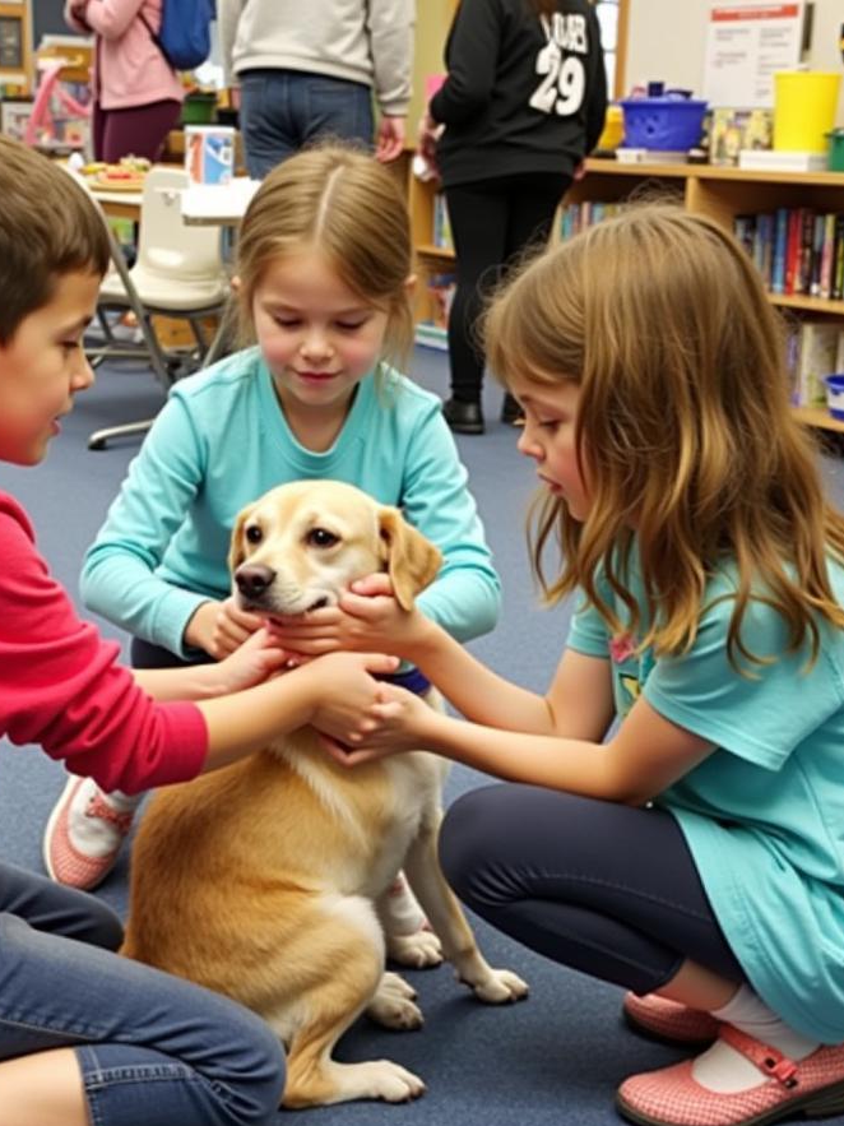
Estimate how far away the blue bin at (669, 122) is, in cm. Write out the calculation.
Edge pixels: (622, 116), (706, 116)
Physical size ≈ 30.5 cm
Size in pixels = 706 − 622 = 84 px
Focal length ≈ 1540 px
Distance = focal length × physical size / size in pixels = 1540 × 30.5 / 84 = 559.2 cm
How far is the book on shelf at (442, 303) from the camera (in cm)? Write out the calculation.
Edge pixels: (441, 274), (445, 327)
Physical size ≈ 24.8 cm
Size in pixels = √((445 − 441)² + (327 − 274)²) = 53 px
Distance = focal length × physical size / size in pixels = 1540 × 24.8 / 53 = 720.6 cm
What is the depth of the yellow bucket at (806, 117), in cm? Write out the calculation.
Edge pixels: (806, 70), (806, 154)
Physical size ≈ 27.3 cm
Size in pixels = 154 − 70 = 84 px
Distance = focal length × physical size / size in pixels = 1540 × 27.3 / 84 = 500.5 cm
